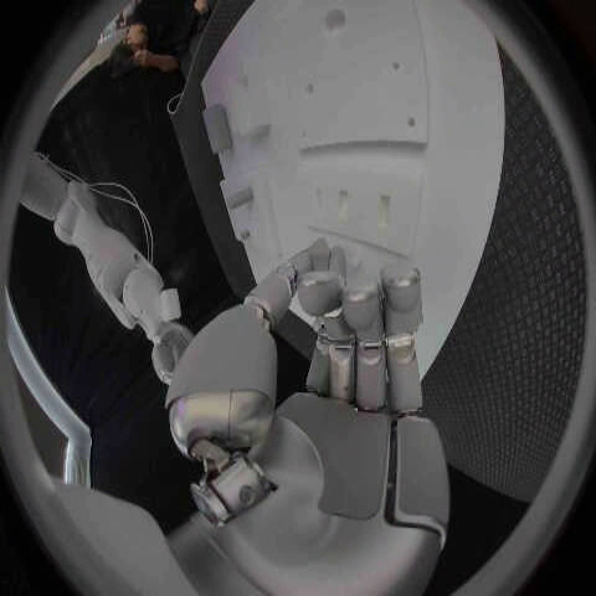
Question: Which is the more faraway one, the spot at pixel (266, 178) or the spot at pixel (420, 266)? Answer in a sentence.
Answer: That's the spot at pixel (266, 178).

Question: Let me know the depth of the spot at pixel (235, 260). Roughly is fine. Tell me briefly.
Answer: Roughly 47 cm from the viewpoint.

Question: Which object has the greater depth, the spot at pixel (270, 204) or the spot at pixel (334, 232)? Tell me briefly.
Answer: Farther: the spot at pixel (270, 204)

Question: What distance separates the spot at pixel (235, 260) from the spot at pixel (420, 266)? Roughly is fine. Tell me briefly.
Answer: 46 cm or so.

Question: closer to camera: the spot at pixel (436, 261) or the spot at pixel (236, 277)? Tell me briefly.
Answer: Should be the spot at pixel (436, 261).

